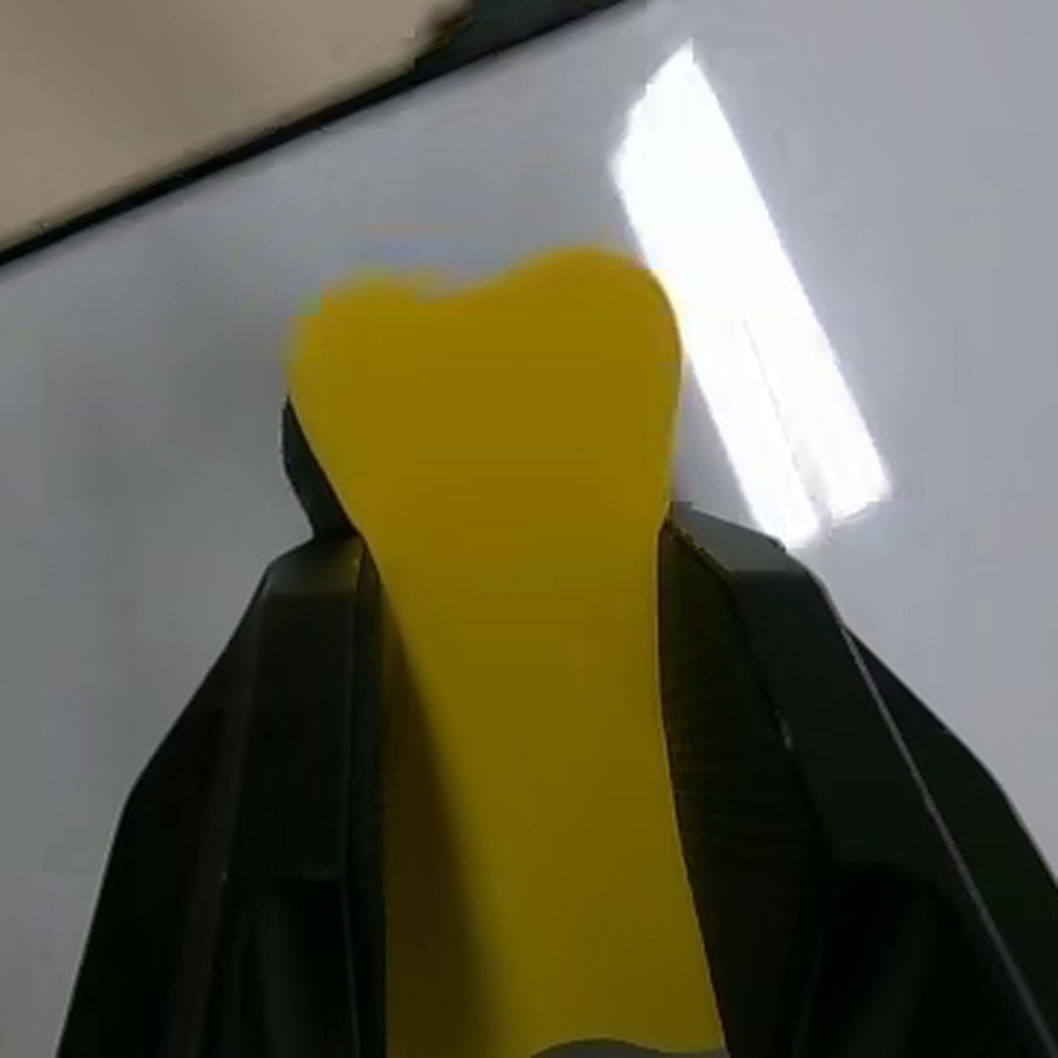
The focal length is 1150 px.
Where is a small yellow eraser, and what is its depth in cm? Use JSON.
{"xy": [488, 424], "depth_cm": 9.6}
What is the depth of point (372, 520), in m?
0.096
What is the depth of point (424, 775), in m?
0.093
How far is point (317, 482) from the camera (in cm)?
9.9
